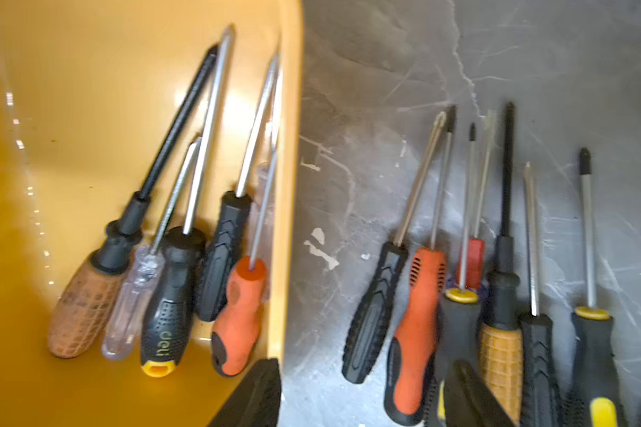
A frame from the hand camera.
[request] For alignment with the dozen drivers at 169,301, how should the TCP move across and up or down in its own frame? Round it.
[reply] Move 10 cm to the left and 5 cm down.
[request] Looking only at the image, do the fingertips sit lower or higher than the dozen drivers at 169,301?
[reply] The fingertips are lower in the image.
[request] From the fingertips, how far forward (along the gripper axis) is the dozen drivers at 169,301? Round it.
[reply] 8 cm forward.
